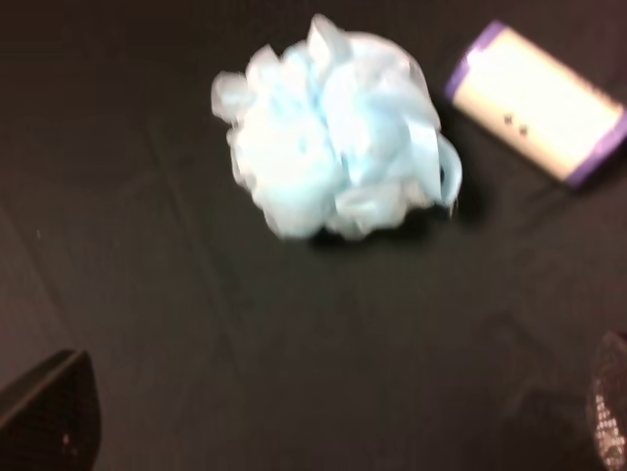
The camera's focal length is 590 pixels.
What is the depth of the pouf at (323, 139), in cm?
38.4
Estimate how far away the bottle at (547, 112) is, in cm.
38.6
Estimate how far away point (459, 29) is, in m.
0.472
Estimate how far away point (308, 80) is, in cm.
36.8
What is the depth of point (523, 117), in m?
0.406
